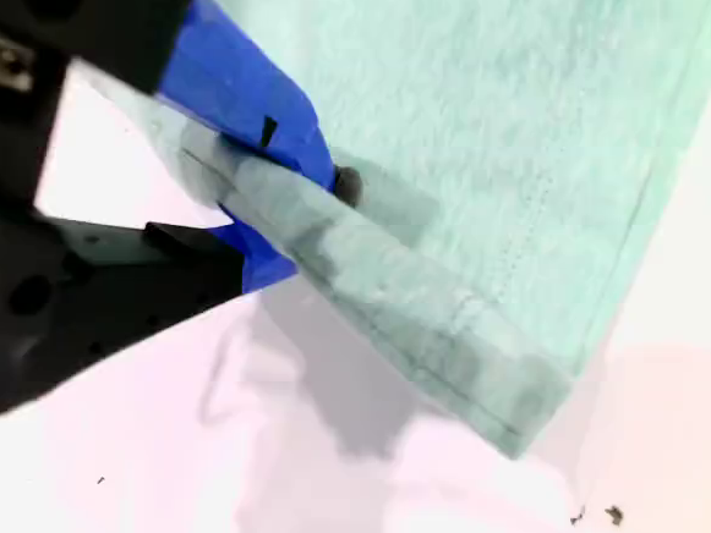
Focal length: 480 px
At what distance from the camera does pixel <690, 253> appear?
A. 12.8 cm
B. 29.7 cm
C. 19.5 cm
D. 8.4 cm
D
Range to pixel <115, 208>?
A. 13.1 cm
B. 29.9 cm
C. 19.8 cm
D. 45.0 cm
C
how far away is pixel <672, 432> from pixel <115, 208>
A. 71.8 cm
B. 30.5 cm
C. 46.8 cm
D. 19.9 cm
D
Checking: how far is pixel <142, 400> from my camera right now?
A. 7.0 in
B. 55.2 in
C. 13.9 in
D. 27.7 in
A
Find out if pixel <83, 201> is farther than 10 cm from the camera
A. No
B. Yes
B
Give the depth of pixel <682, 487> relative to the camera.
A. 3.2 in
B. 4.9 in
A
